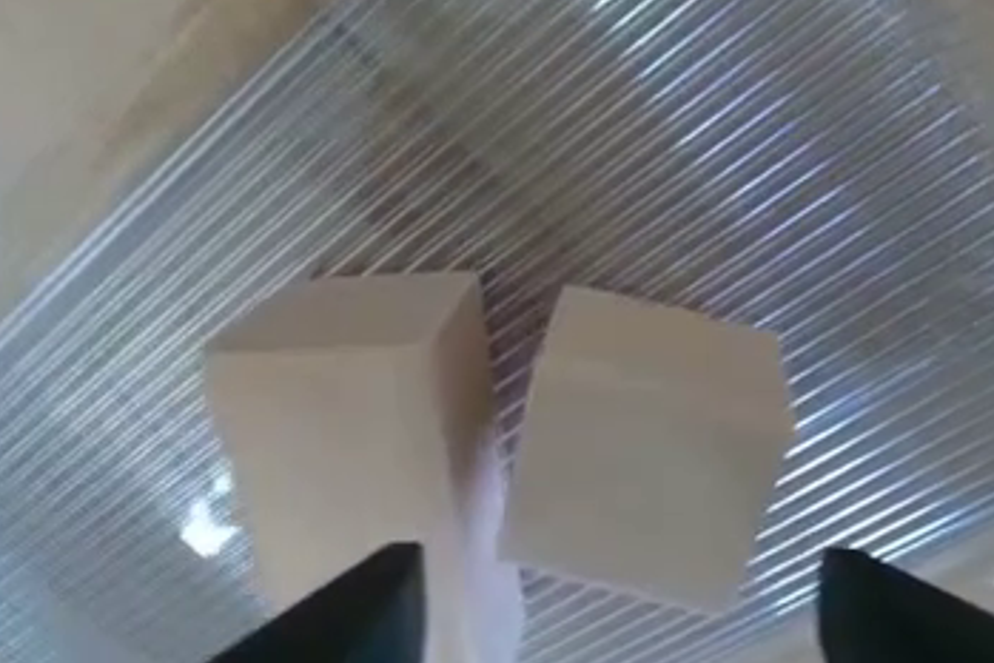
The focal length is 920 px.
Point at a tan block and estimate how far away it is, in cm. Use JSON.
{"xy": [659, 425], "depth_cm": 9.9}
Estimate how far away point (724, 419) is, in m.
0.098
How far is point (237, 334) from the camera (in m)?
0.105
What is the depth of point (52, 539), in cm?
16.2
